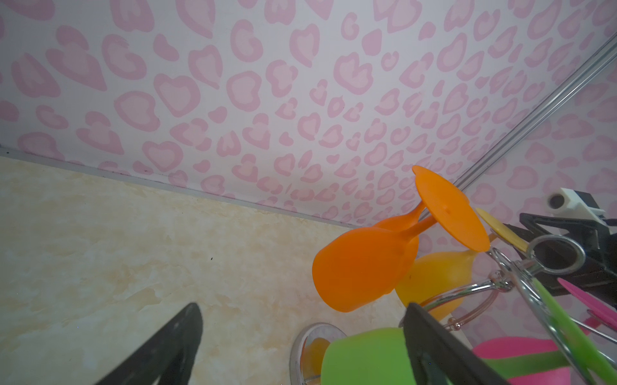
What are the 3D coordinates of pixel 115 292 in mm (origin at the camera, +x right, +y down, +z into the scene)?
(-261, 132, 304)

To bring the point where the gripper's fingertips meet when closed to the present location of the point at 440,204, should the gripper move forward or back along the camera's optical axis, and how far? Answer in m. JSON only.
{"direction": "forward", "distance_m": 0.085}

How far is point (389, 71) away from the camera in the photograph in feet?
1.561

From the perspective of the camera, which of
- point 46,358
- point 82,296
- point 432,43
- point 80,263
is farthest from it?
point 432,43

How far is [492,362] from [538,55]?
75.7cm

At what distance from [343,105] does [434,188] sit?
0.360 meters

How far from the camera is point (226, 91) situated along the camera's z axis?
41.4 centimetres

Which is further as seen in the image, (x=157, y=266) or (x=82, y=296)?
(x=157, y=266)

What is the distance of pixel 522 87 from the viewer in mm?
592

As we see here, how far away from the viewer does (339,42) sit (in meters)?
0.414

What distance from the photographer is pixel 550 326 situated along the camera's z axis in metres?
0.169

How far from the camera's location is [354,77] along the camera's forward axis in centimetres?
46.3

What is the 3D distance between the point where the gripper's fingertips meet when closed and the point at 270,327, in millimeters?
335

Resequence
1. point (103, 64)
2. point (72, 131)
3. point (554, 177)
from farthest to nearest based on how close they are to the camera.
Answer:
point (554, 177), point (72, 131), point (103, 64)

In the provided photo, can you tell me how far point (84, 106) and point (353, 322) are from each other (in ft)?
2.110

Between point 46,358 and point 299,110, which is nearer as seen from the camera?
point 46,358

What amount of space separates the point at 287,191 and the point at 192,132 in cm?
27.4

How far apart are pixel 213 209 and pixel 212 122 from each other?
7.13 inches

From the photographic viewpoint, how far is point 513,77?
566mm

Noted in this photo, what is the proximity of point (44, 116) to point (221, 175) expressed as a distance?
30.0cm

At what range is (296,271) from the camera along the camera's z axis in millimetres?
493

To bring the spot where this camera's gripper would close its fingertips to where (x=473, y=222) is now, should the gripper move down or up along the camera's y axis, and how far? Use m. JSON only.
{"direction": "up", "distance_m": 0.027}

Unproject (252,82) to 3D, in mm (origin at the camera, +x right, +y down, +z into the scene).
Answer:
(-92, -199, 416)

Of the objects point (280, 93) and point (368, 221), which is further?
point (368, 221)

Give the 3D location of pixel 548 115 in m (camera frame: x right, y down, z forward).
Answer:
(0.732, -0.214, 0.635)

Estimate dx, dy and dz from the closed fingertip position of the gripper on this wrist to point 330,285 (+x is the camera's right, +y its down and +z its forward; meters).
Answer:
(0.036, 0.052, 0.161)

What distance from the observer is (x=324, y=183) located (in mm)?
631
